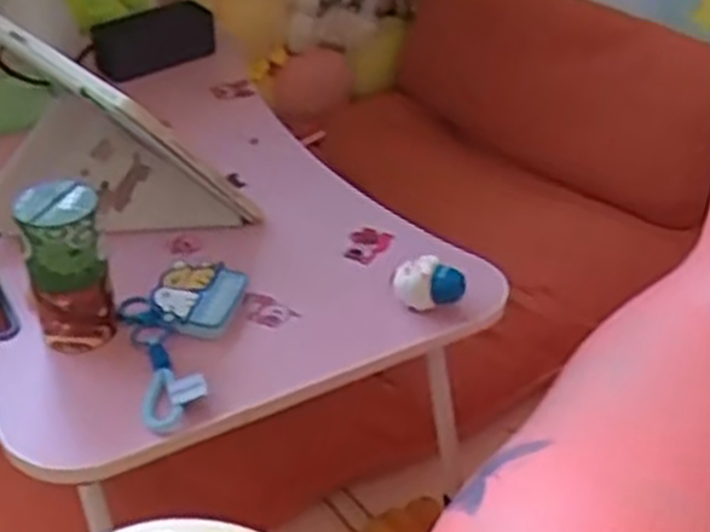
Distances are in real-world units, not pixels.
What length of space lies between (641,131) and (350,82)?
41.5cm

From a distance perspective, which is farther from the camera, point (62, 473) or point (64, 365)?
point (64, 365)

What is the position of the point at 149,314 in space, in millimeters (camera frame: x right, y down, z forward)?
(-152, 36, 698)

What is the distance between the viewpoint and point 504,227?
3.803 feet

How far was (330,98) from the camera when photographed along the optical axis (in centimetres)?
129.6

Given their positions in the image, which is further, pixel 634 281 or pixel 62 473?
pixel 634 281

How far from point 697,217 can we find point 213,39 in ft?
1.96

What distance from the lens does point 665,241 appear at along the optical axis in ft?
3.54

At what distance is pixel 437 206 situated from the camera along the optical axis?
1216mm

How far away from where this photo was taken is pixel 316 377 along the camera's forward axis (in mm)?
688

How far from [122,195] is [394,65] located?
604 mm

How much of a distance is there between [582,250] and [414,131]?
28.7 centimetres

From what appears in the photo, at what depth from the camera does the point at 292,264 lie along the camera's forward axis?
0.76 m

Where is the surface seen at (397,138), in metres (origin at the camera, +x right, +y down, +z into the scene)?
(0.056, -0.169, 1.254)

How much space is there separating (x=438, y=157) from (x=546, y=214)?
18.1 centimetres

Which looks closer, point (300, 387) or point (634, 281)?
point (300, 387)

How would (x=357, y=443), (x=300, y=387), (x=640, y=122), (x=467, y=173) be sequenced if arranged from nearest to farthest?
1. (x=300, y=387)
2. (x=357, y=443)
3. (x=640, y=122)
4. (x=467, y=173)

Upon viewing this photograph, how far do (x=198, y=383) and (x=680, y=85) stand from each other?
682mm

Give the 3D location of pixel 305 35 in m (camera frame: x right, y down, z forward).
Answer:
(-0.067, -0.310, 1.271)

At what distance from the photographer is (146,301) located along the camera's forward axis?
0.71 metres

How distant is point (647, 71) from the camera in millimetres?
1065

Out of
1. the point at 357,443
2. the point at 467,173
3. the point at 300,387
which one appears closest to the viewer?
the point at 300,387

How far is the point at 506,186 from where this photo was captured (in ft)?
3.82
